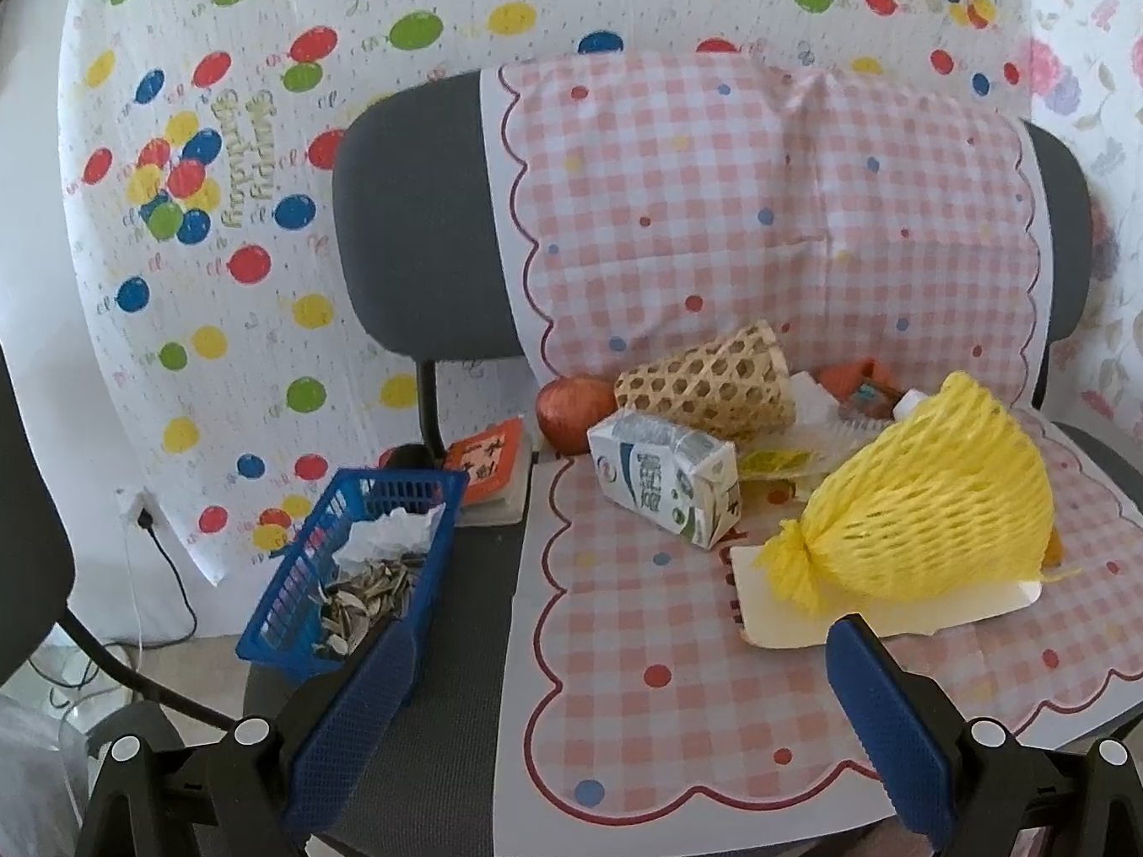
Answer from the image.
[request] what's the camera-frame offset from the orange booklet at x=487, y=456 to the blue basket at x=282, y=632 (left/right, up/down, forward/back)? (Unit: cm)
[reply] 9.1 left, 11.0 down and 17.6 back
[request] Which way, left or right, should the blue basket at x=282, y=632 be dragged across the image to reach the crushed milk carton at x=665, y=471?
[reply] right
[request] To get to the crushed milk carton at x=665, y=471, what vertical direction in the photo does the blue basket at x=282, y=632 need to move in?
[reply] up
